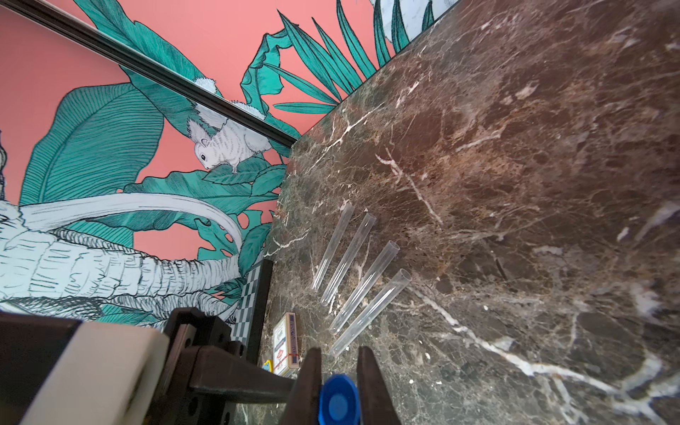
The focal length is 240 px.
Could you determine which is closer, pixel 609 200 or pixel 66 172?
pixel 609 200

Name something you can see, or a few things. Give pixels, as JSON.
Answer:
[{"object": "clear card case", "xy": [285, 343]}]

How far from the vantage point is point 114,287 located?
56.1 centimetres

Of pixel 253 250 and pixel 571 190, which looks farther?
pixel 253 250

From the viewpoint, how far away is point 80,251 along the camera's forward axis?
0.533m

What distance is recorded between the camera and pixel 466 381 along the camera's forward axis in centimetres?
18.3

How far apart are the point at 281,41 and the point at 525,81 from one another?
439 millimetres

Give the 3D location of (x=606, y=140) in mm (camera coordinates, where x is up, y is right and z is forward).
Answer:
(48, 176, 155)

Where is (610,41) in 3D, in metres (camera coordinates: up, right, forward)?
(0.116, 0.193, 0.168)

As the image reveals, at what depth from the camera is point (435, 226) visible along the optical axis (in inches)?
9.62

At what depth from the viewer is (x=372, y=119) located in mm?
404

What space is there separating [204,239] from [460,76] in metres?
0.679

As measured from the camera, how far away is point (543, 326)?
6.13 inches

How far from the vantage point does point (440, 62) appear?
0.305 meters

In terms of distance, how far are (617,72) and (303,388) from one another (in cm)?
25.8

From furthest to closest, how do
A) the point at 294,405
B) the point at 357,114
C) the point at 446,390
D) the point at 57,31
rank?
1. the point at 57,31
2. the point at 357,114
3. the point at 446,390
4. the point at 294,405

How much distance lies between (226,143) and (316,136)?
11.89 inches

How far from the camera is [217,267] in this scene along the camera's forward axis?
2.236ft
